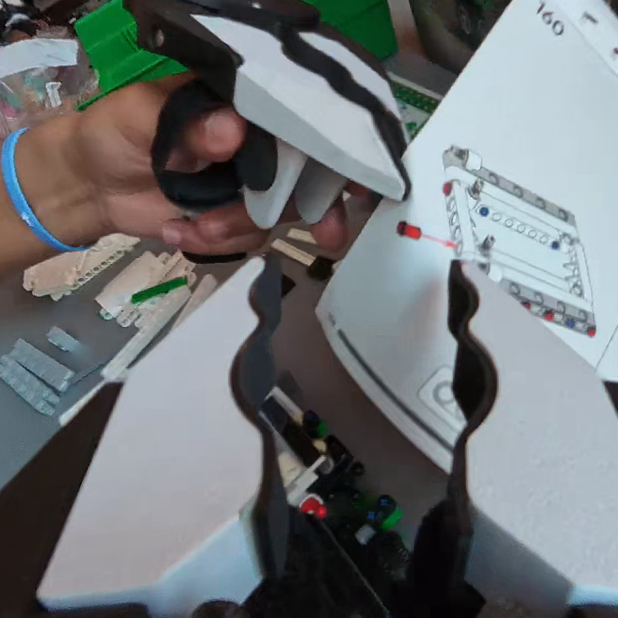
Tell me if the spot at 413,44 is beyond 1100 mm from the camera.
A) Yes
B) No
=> B
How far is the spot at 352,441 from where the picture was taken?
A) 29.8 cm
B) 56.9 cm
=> A
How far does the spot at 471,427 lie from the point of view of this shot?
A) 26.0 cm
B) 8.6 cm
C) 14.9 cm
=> B
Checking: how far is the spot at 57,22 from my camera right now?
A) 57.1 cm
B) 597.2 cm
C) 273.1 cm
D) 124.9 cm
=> D
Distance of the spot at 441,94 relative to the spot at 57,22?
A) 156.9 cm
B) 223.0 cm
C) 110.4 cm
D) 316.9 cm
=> C
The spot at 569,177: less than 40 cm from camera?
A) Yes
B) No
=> A
